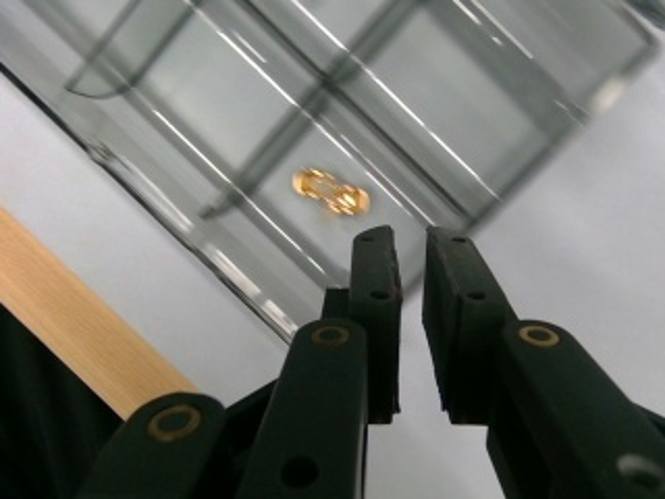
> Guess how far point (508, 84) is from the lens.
Approximately 150 millimeters.
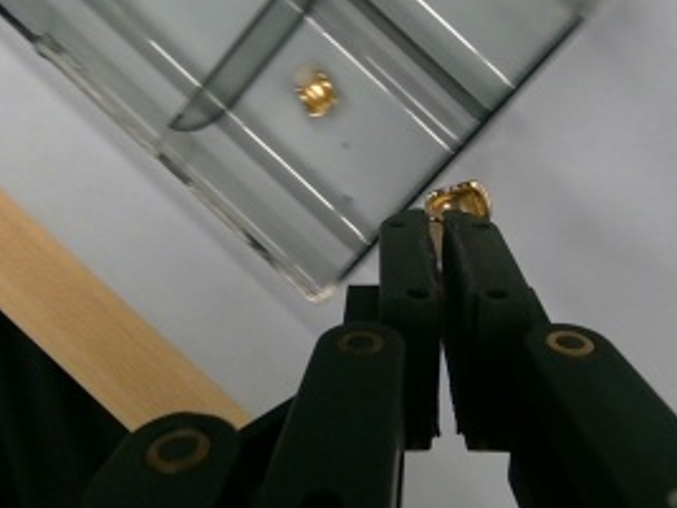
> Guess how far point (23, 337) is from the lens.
Approximately 239 millimeters.
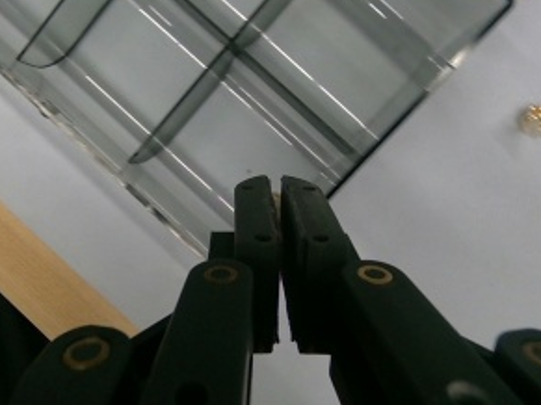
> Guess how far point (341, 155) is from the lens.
Approximately 172 millimeters.
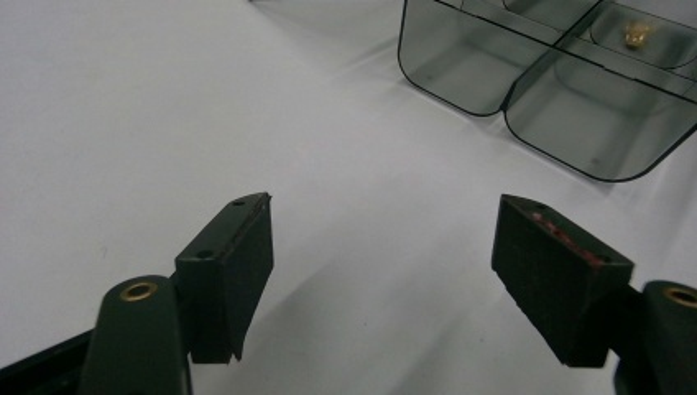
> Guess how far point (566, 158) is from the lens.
Approximately 154 millimeters.
